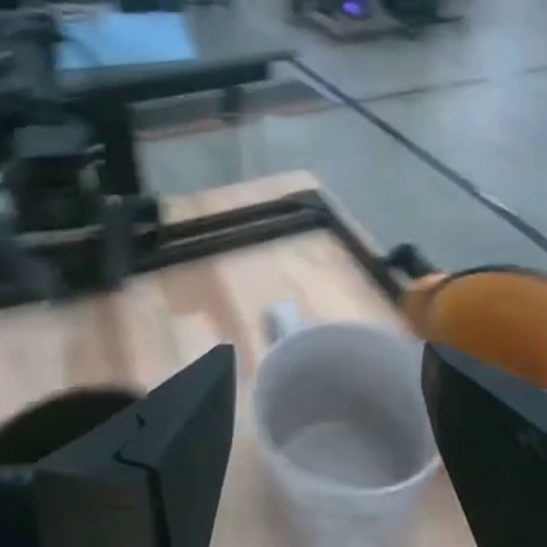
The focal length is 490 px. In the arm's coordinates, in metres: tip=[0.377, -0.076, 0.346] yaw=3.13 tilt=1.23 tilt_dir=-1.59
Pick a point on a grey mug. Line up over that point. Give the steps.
Grey mug: pixel (344, 426)
Where the gripper would land: below the picture
Error right in the picture ≈ 0.039 m
Error up in the picture ≈ 0.119 m
Picture right, in the arm's axes = (cos(yaw), sin(yaw)) = (cos(3.13), sin(3.13)) = (-1.000, 0.012)
Picture up, in the arm's axes = (-sin(yaw), cos(yaw)) = (-0.012, -1.000)
Move = error right × picture right + error up × picture up = 0.039 × (-1.000, 0.012) + 0.119 × (-0.012, -1.000) = (-0.040, -0.119) m
New position = tip + move = (0.377, -0.076) + (-0.040, -0.119) = (0.337, -0.195) m
Length of the move = √((-0.040)² + (-0.119)²) = 0.126 m
Already lined up (within 0.02 m)? 0.126 ≥ 0.02, so no
